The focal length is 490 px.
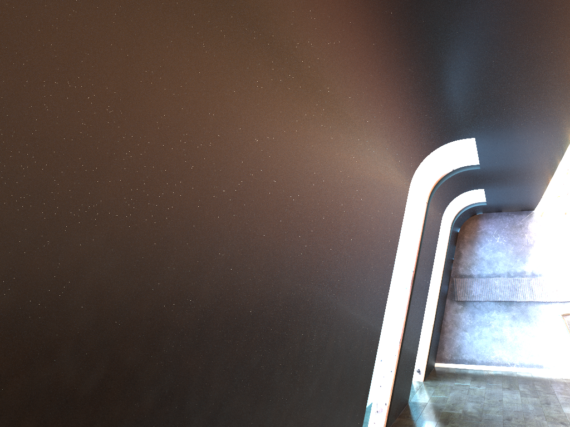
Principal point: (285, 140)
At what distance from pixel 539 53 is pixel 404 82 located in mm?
812

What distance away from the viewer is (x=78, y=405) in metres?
1.27

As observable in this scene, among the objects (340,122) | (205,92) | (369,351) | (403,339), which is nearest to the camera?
(205,92)

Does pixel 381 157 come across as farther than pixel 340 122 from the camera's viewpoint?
Yes

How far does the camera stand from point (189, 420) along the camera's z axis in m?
1.77

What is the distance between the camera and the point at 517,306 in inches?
381

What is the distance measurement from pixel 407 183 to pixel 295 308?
2.48 metres

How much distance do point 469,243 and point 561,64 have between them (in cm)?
797

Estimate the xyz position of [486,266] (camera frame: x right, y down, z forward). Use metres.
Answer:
(4.17, 2.61, 10.08)

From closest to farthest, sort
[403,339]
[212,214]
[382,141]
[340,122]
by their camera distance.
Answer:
[212,214], [340,122], [382,141], [403,339]

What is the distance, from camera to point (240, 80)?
1.75 m

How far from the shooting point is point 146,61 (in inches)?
51.8

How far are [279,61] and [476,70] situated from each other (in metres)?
1.77

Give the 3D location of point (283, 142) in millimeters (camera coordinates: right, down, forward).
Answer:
(-6, 7, 2139)

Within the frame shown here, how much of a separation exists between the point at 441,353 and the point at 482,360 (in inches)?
30.8

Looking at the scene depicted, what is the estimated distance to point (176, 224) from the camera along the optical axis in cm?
154

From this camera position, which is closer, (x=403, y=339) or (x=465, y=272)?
(x=403, y=339)

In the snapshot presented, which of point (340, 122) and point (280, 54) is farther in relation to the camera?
point (340, 122)

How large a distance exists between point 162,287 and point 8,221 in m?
0.61

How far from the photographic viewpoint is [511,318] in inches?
381

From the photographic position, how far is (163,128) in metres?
1.42

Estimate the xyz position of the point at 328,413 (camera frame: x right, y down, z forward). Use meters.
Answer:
(0.30, 1.89, 3.38)

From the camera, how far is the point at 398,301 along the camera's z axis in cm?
590
